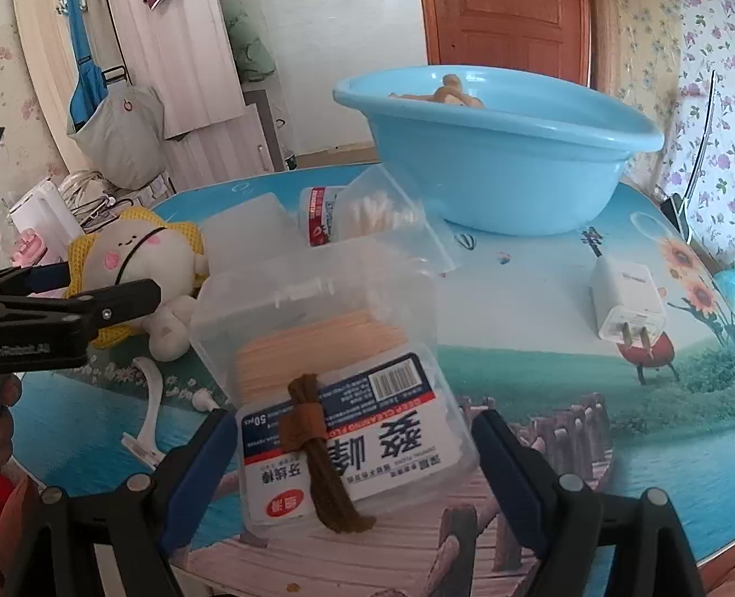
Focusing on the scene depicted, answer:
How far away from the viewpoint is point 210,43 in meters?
0.608

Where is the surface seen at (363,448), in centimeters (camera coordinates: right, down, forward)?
(-0.1, 4.6, 9.7)

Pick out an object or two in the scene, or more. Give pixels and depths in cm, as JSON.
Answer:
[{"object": "light blue basin", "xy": [497, 167], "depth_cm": 16.2}, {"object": "white razor", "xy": [148, 416], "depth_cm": 13.2}, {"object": "frosted lidded box", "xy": [242, 227], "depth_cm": 20.7}, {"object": "brown tassel", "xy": [314, 459], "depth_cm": 9.4}, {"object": "white charger plug", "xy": [627, 299], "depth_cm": 13.1}, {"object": "toy", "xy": [136, 272], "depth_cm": 15.7}]

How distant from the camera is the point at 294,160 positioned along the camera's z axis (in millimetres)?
1495

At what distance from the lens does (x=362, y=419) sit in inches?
4.09

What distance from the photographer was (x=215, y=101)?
735 mm

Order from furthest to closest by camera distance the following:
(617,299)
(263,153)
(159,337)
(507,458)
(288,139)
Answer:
(288,139) > (263,153) > (159,337) > (617,299) > (507,458)

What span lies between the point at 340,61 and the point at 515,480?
5.271 ft

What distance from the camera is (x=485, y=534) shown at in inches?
3.67

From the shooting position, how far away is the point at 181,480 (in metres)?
0.066

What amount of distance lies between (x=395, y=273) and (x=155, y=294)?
12.2 centimetres

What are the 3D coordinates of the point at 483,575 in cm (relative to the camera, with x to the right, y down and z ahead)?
(4.1, 9.3, 8.2)

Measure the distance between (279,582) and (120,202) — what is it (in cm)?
97.3

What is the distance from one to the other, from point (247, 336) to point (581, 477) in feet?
0.456

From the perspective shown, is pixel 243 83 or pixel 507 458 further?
pixel 243 83

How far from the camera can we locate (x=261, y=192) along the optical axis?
31.3cm

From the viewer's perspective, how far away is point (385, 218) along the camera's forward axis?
7.10 inches

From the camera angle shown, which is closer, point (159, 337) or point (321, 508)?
point (321, 508)
